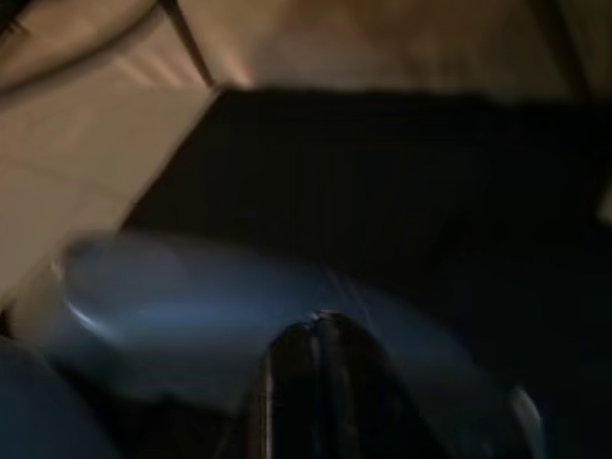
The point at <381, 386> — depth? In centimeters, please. Estimated at 8.6 centimeters.
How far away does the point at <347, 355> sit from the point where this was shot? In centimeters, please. Approximately 8.9 centimeters.
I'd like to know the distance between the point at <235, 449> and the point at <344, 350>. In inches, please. approx 0.7 inches
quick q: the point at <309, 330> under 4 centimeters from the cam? No
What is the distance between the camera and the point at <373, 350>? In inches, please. Around 3.7 inches.
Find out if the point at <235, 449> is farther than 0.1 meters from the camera No
